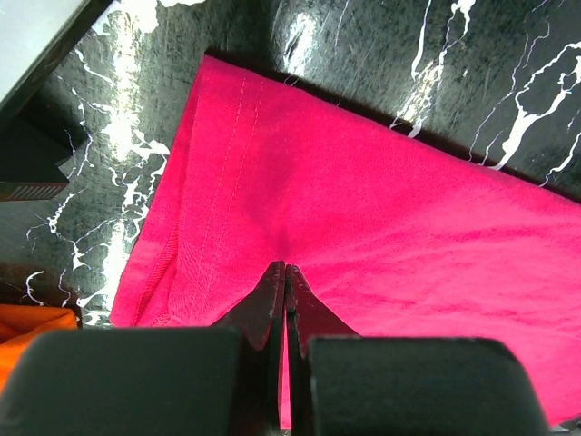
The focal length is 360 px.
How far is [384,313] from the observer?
242 millimetres

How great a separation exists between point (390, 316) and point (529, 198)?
11.5cm

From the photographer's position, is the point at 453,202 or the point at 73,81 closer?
the point at 73,81

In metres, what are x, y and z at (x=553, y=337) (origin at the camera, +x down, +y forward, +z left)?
(0.103, 0.309, -0.231)

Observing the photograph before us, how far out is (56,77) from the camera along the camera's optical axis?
0.120 m

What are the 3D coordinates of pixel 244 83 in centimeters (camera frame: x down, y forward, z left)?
(-4.9, 12.4, 1.7)

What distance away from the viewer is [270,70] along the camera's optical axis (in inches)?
5.06

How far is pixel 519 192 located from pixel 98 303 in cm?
23.8

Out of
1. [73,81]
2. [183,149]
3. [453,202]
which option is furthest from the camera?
[453,202]

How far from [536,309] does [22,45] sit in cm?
33.2

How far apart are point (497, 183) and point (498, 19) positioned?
0.076 meters

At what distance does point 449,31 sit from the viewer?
0.128 m

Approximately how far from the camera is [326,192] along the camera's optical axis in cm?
15.8

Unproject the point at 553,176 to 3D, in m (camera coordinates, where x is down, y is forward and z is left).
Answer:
(-0.024, 0.185, -0.138)

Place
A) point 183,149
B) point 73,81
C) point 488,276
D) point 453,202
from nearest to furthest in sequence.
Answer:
point 73,81 < point 183,149 < point 453,202 < point 488,276

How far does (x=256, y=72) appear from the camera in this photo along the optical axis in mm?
128

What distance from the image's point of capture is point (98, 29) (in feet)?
0.368

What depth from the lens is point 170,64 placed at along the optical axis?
0.402 feet

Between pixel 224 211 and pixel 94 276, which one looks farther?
pixel 94 276

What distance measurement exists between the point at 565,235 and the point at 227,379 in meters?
0.239

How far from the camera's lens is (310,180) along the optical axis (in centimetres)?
15.3

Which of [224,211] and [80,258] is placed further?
[80,258]
